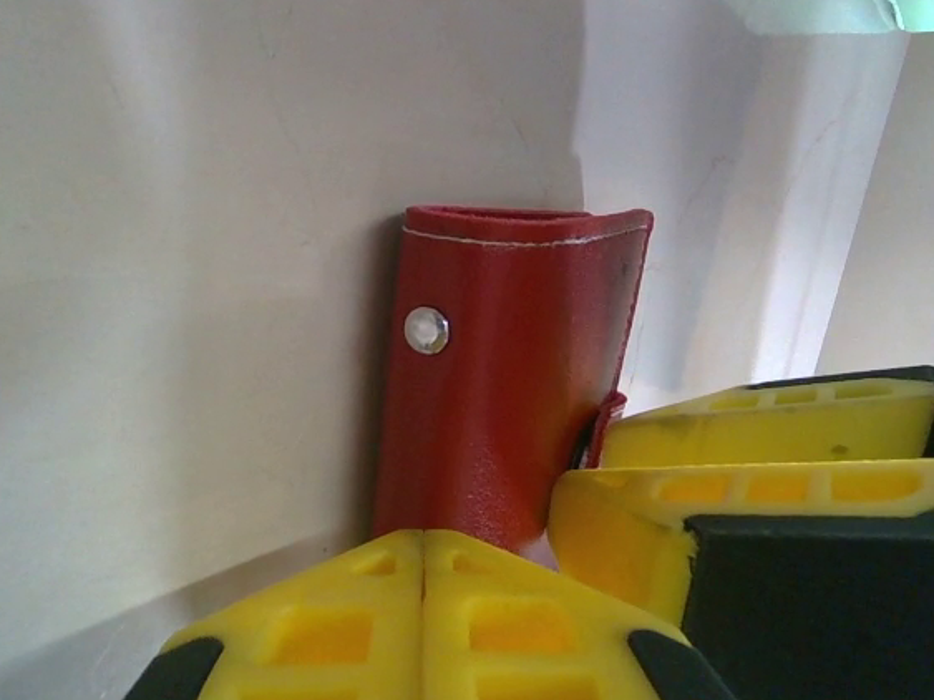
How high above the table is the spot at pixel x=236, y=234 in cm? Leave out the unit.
0.0
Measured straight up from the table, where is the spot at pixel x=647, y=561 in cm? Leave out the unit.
4.3
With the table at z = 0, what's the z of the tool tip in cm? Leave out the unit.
1.8
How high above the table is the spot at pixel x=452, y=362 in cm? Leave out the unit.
1.5
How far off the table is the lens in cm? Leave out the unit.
6.5
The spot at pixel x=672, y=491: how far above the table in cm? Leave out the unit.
4.0
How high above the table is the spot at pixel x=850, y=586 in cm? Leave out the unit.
6.5
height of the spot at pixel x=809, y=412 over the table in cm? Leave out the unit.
5.1
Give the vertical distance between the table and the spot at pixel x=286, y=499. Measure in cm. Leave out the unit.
0.0
